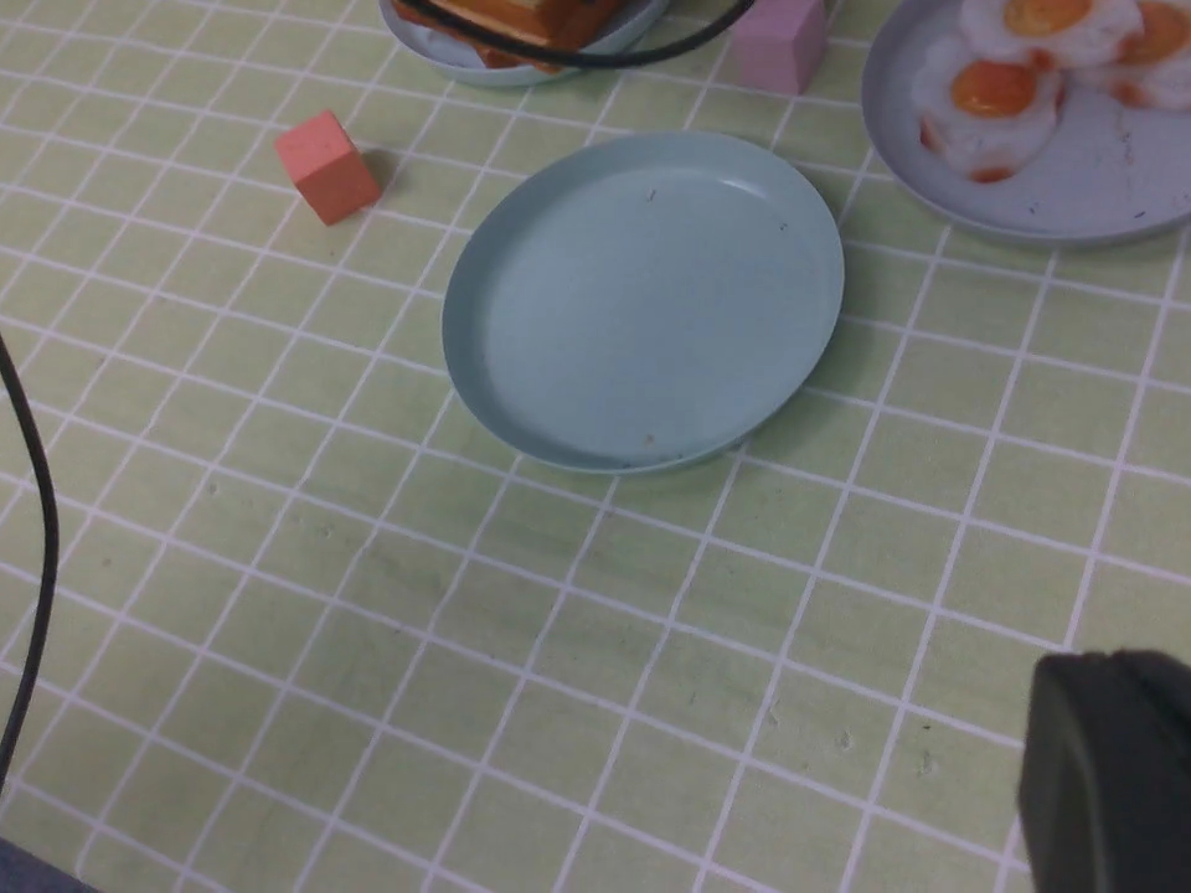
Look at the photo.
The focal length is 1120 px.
The segment joining the grey-blue plate at (x=1096, y=186) and the empty plate at (x=643, y=297) has a length of 20.6cm.
Width-wise, the empty plate at (x=643, y=297) comes in at 18.7cm.
The scene depth at the empty plate at (x=643, y=297) is 52.9cm.
